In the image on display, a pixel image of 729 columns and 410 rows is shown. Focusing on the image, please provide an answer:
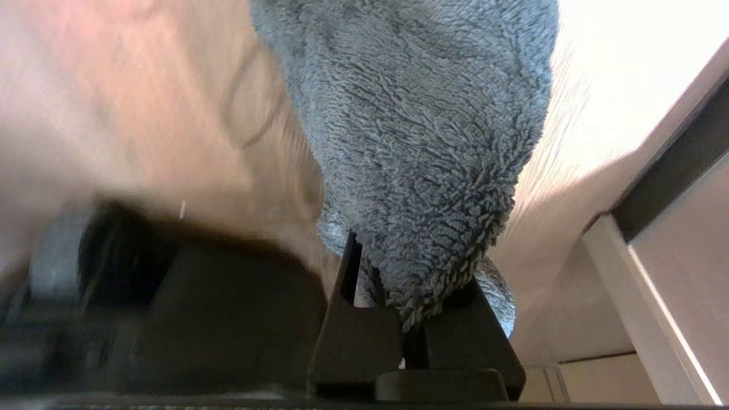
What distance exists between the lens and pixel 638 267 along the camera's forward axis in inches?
18.31

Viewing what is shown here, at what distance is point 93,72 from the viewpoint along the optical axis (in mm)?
327

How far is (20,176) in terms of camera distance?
16.75 inches

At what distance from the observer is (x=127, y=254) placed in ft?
1.456

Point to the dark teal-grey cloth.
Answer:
(421, 142)

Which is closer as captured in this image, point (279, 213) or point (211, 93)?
point (211, 93)

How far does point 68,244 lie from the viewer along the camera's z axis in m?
0.385

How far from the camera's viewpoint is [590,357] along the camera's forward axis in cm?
104.7

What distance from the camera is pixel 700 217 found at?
0.382 metres

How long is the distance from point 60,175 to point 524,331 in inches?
36.77

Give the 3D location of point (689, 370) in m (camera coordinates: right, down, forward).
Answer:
(0.361, 0.188, 0.392)

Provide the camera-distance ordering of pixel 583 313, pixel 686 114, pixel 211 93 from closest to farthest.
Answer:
pixel 211 93 < pixel 686 114 < pixel 583 313

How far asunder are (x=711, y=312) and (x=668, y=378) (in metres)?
0.099

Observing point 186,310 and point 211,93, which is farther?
point 186,310

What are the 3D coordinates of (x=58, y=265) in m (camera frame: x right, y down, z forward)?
(-0.314, 0.068, 0.378)

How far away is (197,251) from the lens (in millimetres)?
497

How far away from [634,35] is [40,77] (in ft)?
1.745

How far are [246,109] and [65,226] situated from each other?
0.242 meters
